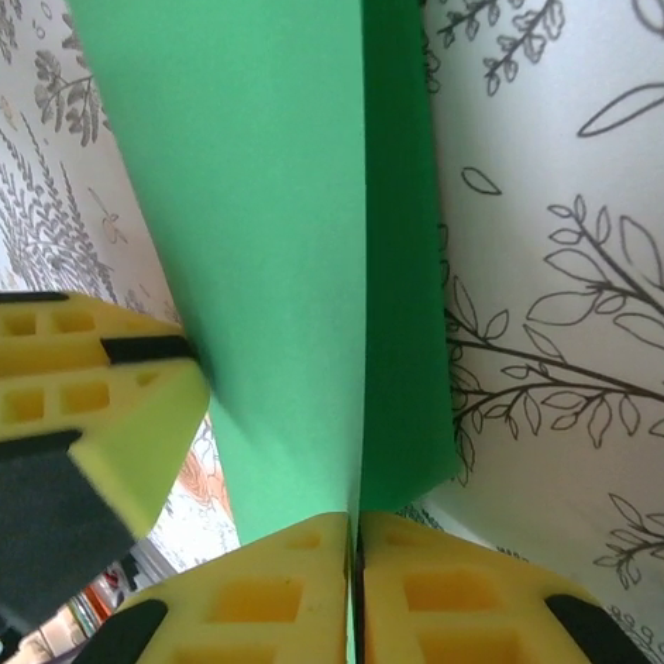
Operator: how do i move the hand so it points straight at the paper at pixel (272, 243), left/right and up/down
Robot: left: 0.5 inches / up: 1.8 inches
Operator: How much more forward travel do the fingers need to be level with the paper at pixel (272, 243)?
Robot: about 0.7 inches
